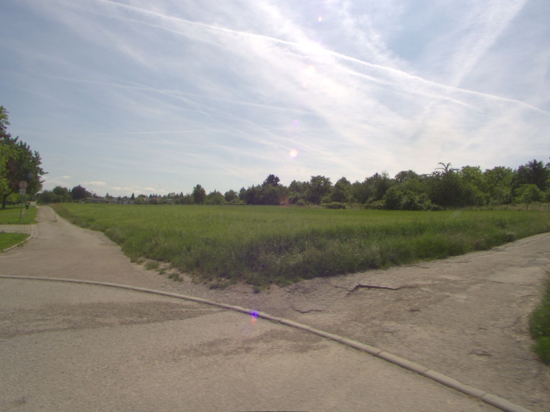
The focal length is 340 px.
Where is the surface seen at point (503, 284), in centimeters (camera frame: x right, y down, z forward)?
(414, 137, 615)

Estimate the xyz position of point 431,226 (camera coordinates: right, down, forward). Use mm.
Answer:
(5254, 653, 11342)

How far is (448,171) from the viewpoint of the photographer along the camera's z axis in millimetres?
69849

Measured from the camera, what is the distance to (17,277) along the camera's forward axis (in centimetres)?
768

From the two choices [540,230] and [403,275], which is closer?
[403,275]

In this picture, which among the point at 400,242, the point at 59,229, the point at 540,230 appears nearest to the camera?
the point at 400,242

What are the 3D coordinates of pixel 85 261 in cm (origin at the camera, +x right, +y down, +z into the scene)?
(-566, 158, 998)

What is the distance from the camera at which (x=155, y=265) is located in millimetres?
8948

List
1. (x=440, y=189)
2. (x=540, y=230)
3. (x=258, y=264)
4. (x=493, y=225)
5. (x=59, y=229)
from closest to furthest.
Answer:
(x=258, y=264) < (x=493, y=225) < (x=540, y=230) < (x=59, y=229) < (x=440, y=189)

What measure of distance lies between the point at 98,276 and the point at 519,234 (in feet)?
51.0

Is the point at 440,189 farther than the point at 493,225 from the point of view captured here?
Yes

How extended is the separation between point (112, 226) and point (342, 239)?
58.8 feet

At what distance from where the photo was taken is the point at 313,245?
27.5 ft

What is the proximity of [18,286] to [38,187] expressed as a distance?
65.9m

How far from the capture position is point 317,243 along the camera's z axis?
8.24 metres

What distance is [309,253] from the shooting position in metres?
7.10

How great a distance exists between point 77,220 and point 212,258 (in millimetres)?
27195

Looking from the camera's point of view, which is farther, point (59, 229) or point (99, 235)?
point (59, 229)

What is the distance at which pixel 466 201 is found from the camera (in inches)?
2621

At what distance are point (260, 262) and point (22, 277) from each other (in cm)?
545

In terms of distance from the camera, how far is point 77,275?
782cm

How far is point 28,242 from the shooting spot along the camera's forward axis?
1471 centimetres

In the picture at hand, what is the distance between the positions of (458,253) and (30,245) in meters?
16.0
